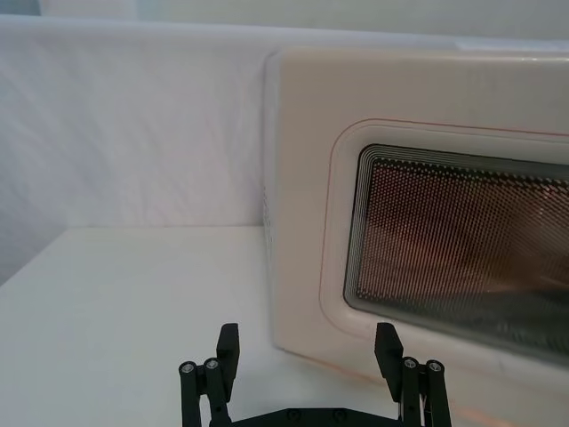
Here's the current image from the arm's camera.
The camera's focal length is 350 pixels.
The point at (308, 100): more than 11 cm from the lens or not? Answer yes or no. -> yes
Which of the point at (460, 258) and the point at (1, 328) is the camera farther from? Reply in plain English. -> Farther: the point at (1, 328)
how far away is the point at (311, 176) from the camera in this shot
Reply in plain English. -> Roughly 24.2 cm from the viewpoint.
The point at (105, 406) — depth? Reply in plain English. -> It's roughly 26.7 cm from the lens.
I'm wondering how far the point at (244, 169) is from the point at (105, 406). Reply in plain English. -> 36.3 cm
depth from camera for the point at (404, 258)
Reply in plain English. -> The depth is 26.6 cm.
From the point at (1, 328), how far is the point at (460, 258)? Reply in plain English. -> Just about 42.1 cm.
